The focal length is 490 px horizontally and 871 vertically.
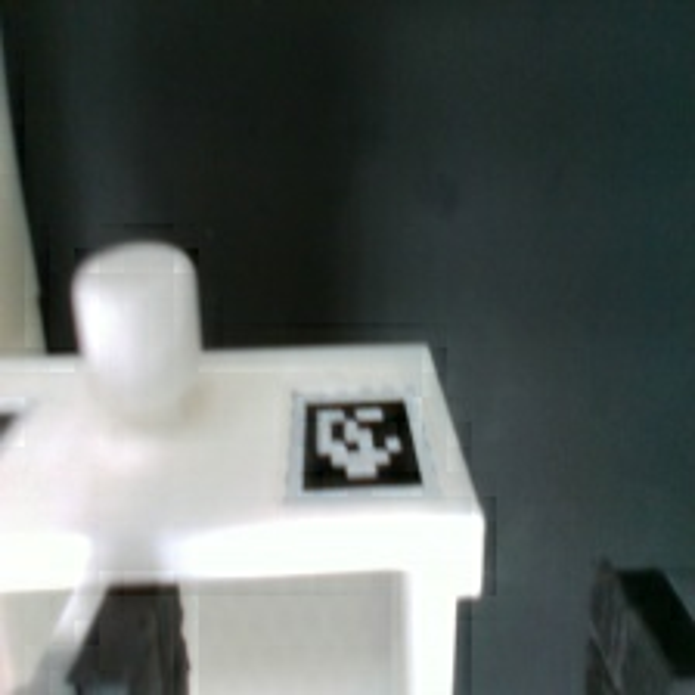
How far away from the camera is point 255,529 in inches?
3.17

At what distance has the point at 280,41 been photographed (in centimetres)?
14.0

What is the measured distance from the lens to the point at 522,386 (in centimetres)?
16.7

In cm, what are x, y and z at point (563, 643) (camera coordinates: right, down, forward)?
(8.2, 6.6, 19.2)

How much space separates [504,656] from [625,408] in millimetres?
70

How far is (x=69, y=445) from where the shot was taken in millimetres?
92

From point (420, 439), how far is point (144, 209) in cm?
9.9

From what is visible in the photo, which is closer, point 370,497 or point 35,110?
point 370,497

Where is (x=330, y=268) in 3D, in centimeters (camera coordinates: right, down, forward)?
(-0.7, -1.3, 15.5)

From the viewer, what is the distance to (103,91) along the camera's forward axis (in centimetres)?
14.1

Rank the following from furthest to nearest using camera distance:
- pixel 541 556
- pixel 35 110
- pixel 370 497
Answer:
pixel 541 556 → pixel 35 110 → pixel 370 497

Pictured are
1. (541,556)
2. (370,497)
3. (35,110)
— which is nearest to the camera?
(370,497)

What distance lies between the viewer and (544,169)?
5.97 inches

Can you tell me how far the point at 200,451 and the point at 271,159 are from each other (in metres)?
0.070

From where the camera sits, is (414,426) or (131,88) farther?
(131,88)

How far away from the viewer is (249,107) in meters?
0.143

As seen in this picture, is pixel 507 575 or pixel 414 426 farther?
pixel 507 575

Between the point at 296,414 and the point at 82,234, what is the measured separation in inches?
3.55

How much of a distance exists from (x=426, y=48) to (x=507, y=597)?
117 millimetres

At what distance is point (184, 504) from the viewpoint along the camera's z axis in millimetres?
83

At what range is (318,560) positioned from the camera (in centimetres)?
8.1

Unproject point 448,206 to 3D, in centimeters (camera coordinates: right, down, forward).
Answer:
(3.0, -2.4, 15.3)
